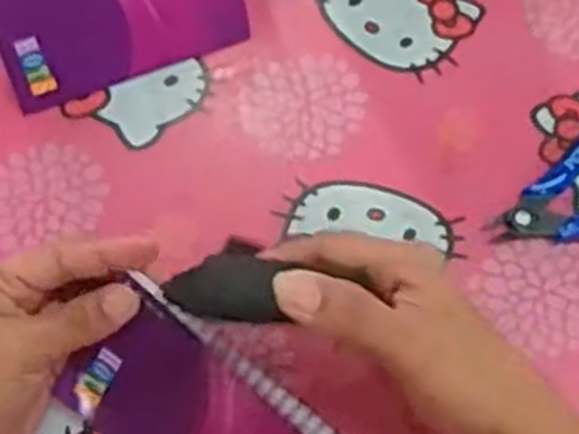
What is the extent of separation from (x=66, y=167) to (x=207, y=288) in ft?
0.486

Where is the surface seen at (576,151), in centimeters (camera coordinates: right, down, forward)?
(15.0, -3.4, 51.0)

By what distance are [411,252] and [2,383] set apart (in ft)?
0.577

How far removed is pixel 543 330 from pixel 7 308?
0.258m

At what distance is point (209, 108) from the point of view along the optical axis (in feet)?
1.737

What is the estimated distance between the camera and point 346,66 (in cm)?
54.2

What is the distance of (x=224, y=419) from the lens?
0.405 m

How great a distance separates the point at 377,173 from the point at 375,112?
0.036 meters

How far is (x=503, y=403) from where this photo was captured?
338 millimetres

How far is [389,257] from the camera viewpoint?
38.8 cm

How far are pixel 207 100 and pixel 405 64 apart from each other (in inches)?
4.36

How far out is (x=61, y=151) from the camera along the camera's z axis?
513 mm

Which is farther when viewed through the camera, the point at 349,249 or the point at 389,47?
the point at 389,47

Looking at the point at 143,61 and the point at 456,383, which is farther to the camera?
the point at 143,61

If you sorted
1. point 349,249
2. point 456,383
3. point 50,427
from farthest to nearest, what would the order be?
1. point 50,427
2. point 349,249
3. point 456,383

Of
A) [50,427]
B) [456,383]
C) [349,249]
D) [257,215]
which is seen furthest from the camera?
[257,215]

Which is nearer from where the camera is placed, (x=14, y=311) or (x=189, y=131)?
(x=14, y=311)

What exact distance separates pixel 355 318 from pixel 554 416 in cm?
7.8

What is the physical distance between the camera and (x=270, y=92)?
533mm

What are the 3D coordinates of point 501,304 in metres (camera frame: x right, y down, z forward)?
(0.106, 0.044, 0.483)

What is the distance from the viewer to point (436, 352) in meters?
0.338

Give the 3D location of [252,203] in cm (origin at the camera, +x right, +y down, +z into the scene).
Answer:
(-1.9, -0.7, 50.4)

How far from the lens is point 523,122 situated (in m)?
0.529
